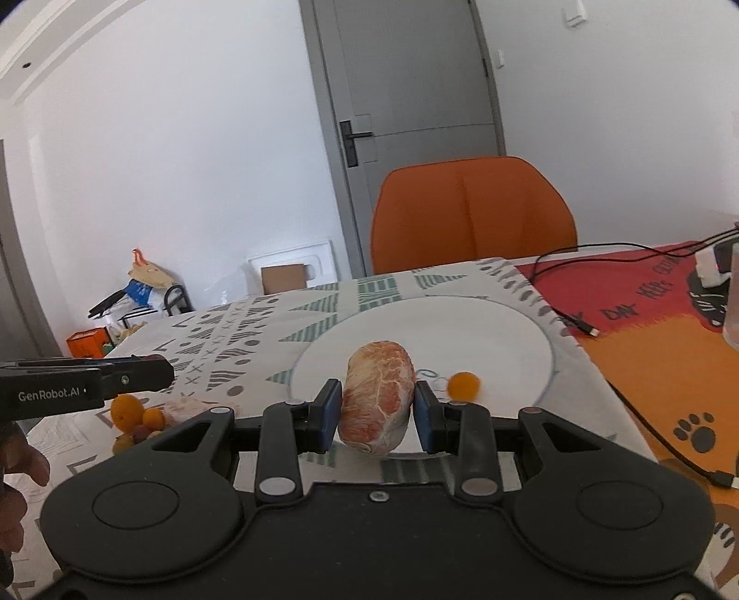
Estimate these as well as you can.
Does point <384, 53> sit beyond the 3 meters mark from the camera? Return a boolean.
False

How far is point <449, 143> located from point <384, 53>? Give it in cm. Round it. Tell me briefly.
The actual distance between point <449, 143> and point <384, 53> is close to 57 centimeters.

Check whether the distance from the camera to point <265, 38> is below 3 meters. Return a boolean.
True

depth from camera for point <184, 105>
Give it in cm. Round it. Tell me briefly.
From the lens, point <184, 105> is about 140 centimeters away.

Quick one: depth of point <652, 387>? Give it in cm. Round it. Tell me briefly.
In camera coordinates, point <652, 387> has a depth of 22 centimeters.

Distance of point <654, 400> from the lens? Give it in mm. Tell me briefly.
Relative to the camera, point <654, 400> sits at a depth of 204 millimeters.

